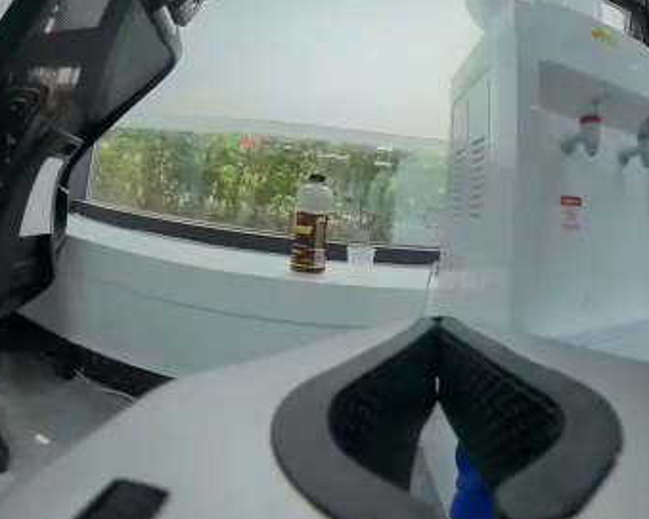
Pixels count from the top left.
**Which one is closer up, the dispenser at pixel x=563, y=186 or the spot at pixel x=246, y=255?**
The dispenser at pixel x=563, y=186.

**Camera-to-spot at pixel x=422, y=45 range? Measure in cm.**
About 83.3 cm.

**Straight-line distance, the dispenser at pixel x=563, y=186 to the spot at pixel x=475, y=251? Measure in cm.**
About 14.7 cm.

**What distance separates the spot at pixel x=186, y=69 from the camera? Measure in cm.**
About 98.2 cm.

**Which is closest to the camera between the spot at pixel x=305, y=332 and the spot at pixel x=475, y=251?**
The spot at pixel x=475, y=251.

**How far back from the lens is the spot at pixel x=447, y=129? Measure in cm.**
About 87.8 cm.

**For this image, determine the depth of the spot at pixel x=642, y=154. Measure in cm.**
About 19.9 cm.

